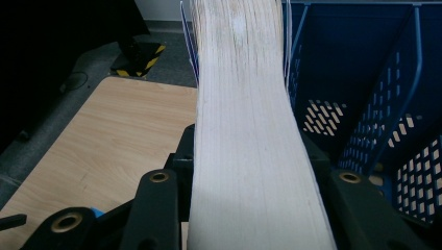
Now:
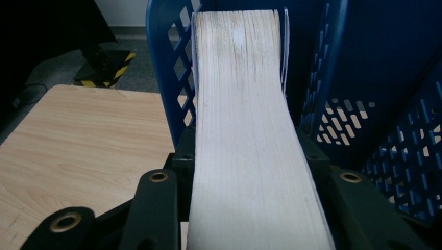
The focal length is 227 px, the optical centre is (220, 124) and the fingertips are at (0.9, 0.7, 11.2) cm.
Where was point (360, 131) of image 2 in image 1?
[339, 125]
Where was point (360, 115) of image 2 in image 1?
[337, 112]
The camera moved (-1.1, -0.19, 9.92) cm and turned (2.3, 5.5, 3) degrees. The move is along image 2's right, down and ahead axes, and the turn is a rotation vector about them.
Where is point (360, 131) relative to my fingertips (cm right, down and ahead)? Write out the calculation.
Same point in image 1: (339, 125)
Lens distortion: small
Without the rotation = (339, 125) rotated by (-2.3, -5.5, -3) degrees = (313, 128)
Disparity in x = 313 - 360 = -47 px
Pixels from centre = 313 - 220 = 93 px
Depth = (focal length * move right - pixels from centre * move ahead) / disparity = (227 * (-1.1) - 93 * 9.92) / (-47) = (-249.7 - 922.56) / (-47) = -1172.26 / (-47) = 24.9 cm
Right of the camera = (x - centre x) * depth / focal length = (360 - 220) * 24.9 / 227 = 15.4 cm
Down from the camera = (y - centre y) * depth / focal length = (131 - 124) * 24.9 / 227 = 0.8 cm
Offset = (right, down, depth) - fingertips = (15.4, 0.8, 24.9) - (0.9, 0.7, 11.2) = (14.5, 0.1, 13.7) cm
Is that point where the fingertips would close? no
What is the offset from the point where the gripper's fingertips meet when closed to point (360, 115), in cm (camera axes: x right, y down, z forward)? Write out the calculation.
Same point in image 1: (337, 112)
Lens distortion: small
Without the rotation = (337, 112) rotated by (-2.3, -5.5, -3) degrees = (310, 116)
Disparity in x = 310 - 360 = -50 px
Pixels from centre = 310 - 220 = 90 px
Depth = (focal length * move right - pixels from centre * move ahead) / disparity = (227 * (-1.1) - 90 * 9.92) / (-50) = (-249.7 - 892.8) / (-50) = -1142.5 / (-50) = 22.9 cm
Right of the camera ≈ 14.3 cm
Down from the camera ≈ -1.0 cm
Offset = (right, down, depth) - fingertips = (14.3, -1.0, 22.9) - (0.9, 0.7, 11.2) = (13.4, -1.7, 11.7) cm
Is that point where the fingertips would close? no
